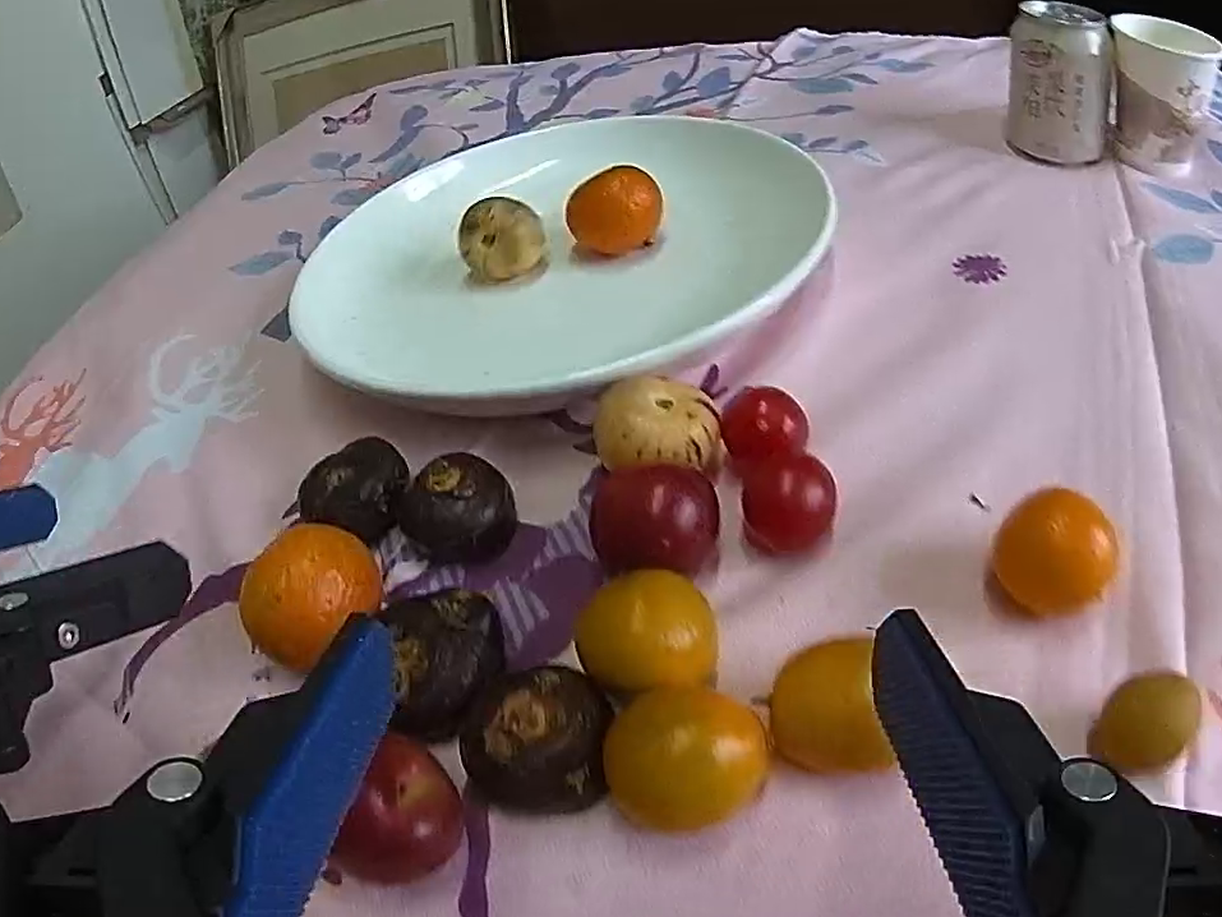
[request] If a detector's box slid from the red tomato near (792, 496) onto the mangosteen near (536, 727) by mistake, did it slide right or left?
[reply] left
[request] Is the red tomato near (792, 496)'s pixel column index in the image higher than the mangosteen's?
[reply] yes
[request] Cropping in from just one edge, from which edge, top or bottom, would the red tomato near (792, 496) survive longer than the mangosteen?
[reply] bottom
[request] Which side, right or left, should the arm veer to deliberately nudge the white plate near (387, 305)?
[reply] left
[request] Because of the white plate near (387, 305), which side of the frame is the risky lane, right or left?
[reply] left
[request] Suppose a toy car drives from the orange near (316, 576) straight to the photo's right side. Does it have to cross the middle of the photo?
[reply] yes
